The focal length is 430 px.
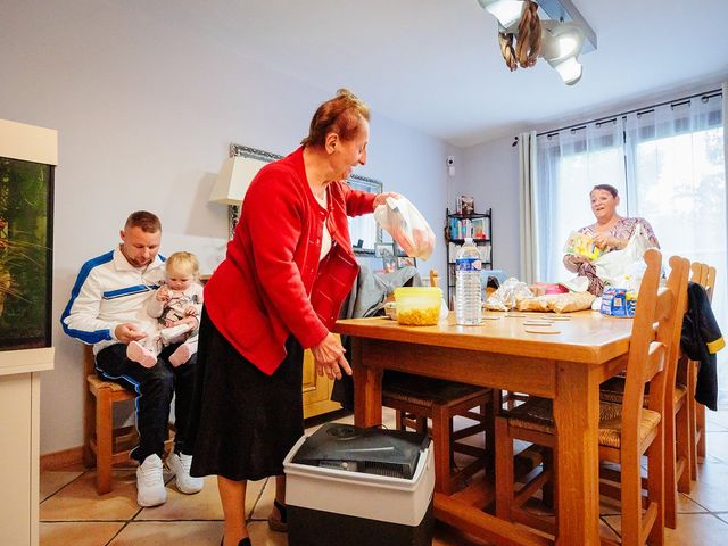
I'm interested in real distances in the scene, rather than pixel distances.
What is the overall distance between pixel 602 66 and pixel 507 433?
10.2 feet

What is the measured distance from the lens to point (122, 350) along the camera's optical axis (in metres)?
1.94

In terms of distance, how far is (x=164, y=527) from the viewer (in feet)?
5.15

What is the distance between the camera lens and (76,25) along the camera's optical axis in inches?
88.7

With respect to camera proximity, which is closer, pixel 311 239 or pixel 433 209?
pixel 311 239

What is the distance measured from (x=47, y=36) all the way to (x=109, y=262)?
118cm

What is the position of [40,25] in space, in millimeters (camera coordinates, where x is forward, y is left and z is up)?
(2141, 1594, 1219)

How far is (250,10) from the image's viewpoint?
250 cm

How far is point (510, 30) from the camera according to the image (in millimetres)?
2160

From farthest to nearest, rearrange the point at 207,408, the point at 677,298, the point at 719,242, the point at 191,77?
the point at 719,242
the point at 191,77
the point at 677,298
the point at 207,408

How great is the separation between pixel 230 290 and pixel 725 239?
3905 millimetres

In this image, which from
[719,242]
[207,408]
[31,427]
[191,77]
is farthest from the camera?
[719,242]

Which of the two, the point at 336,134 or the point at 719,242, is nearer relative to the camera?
the point at 336,134

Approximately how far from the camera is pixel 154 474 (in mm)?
1765

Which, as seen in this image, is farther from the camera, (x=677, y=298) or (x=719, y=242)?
(x=719, y=242)

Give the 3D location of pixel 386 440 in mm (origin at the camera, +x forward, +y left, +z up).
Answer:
(1139, -58, -440)

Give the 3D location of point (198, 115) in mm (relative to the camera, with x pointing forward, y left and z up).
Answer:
(2725, 1038, 988)

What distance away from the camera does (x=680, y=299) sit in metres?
1.46

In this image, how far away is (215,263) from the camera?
281cm

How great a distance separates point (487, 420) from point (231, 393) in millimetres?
1232

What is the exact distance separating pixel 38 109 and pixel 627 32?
11.3 ft

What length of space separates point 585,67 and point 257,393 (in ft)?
11.3

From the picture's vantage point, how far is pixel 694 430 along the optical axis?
6.26 ft
